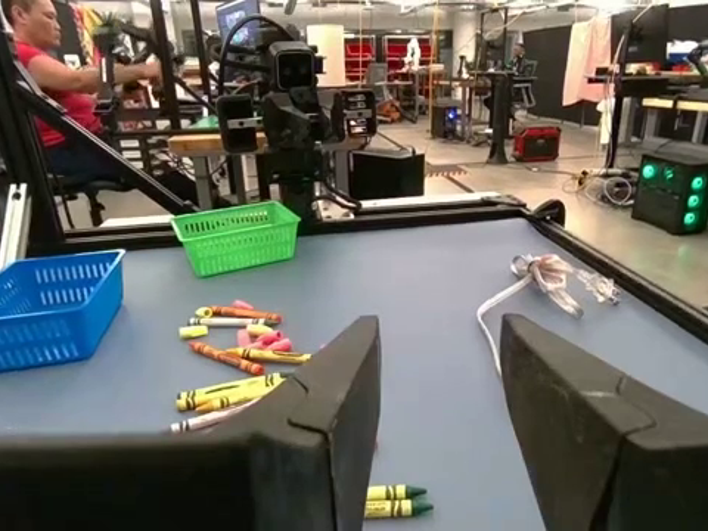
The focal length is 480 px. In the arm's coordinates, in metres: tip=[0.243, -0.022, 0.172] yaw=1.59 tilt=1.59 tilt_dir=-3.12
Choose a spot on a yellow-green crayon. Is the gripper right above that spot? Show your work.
Yellow-green crayon: at (393, 508)
Going straight down, the gripper lands: below the image
Gap right in the image ≈ -0.014 m
Gap up in the image ≈ 0.117 m
Image right, in the arm's axes = (cos(yaw), sin(yaw)) = (cos(1.59), sin(1.59)) = (-0.019, 1.000)
Image up, in the arm's axes = (-sin(yaw), cos(yaw)) = (-1.000, -0.019)
Move = gap right * image right + gap up * image up = -0.014 * (-0.019, 1.000) + 0.117 * (-1.000, -0.019) = (-0.117, -0.016) m
Target = tip + move = (0.243, -0.022) + (-0.117, -0.016) = (0.126, -0.038) m
Length of the move = sqrt((-0.117)^2 + (-0.016)^2) = 0.118 m
Lined up (within 0.02 m)? 0.118 >= 0.02, so no
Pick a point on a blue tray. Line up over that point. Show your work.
Blue tray: at (33, 319)
Going straight down, the gripper lands: below the image
Gap right in the image ≈ -0.313 m
Gap up in the image ≈ 0.262 m
Image right, in the arm's axes = (cos(yaw), sin(yaw)) = (cos(1.59), sin(1.59)) = (-0.019, 1.000)
Image up, in the arm's axes = (-sin(yaw), cos(yaw)) = (-1.000, -0.019)
Move = gap right * image right + gap up * image up = -0.313 * (-0.019, 1.000) + 0.262 * (-1.000, -0.019) = (-0.256, -0.318) m
Target = tip + move = (0.243, -0.022) + (-0.256, -0.318) = (-0.013, -0.340) m
Length of the move = sqrt((-0.256)^2 + (-0.318)^2) = 0.408 m
Lined up before the move (within 0.02 m)? 0.408 >= 0.02, so no
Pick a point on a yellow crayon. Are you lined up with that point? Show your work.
Yellow crayon: at (252, 354)
Going straight down, the gripper lands: below the image
Gap right in the image ≈ -0.138 m
Gap up in the image ≈ 0.277 m
Image right, in the arm's axes = (cos(yaw), sin(yaw)) = (cos(1.59), sin(1.59)) = (-0.019, 1.000)
Image up, in the arm's axes = (-sin(yaw), cos(yaw)) = (-1.000, -0.019)
Move = gap right * image right + gap up * image up = -0.138 * (-0.019, 1.000) + 0.277 * (-1.000, -0.019) = (-0.274, -0.143) m
Target = tip + move = (0.243, -0.022) + (-0.274, -0.143) = (-0.031, -0.165) m
Length of the move = sqrt((-0.274)^2 + (-0.143)^2) = 0.309 m
Lined up (within 0.02 m)? 0.309 >= 0.02, so no
